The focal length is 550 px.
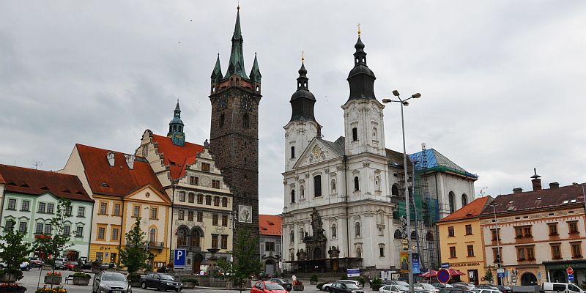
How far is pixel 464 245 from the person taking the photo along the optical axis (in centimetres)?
6406

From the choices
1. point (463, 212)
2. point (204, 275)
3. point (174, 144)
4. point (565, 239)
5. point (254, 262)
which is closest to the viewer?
point (254, 262)

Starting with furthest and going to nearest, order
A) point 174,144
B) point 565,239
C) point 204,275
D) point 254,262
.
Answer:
point 174,144 > point 565,239 > point 204,275 > point 254,262

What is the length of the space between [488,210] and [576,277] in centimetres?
1200

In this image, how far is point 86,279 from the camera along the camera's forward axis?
38938mm

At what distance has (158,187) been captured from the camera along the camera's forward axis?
6969 centimetres

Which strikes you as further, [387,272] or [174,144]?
[174,144]

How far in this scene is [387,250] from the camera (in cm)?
7450

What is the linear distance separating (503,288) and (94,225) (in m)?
42.4

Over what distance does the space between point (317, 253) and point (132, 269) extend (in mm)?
42060

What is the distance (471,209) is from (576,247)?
44.0 feet

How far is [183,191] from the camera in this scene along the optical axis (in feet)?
230

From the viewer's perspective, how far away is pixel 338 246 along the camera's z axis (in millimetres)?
76188

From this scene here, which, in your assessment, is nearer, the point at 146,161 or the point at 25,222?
the point at 25,222

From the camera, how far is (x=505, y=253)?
197 ft

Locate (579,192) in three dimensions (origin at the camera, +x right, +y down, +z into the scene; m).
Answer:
(30.00, 4.80, 57.22)

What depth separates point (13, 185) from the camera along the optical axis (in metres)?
56.2

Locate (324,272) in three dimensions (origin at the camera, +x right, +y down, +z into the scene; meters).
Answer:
(4.30, 17.04, 73.56)

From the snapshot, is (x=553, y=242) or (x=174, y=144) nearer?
(x=553, y=242)

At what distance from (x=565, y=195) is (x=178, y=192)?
44.9 metres

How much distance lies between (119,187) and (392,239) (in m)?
37.3

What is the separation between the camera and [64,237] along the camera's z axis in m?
32.8

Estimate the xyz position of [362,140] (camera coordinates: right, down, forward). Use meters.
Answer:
(9.99, -0.89, 77.94)
